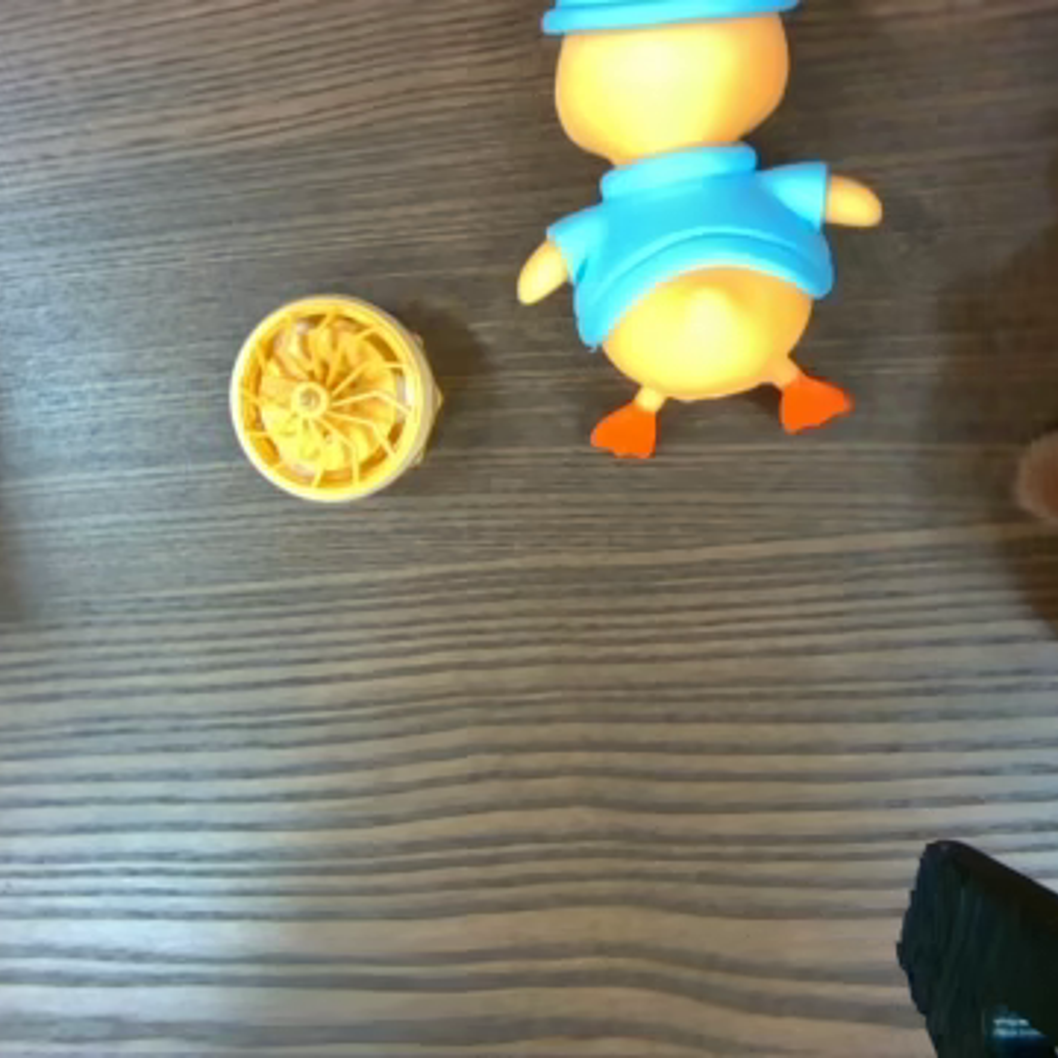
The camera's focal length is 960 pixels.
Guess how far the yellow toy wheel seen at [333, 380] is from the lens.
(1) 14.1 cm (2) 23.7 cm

(2) 23.7 cm

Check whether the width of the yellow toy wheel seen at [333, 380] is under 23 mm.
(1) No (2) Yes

(1) No

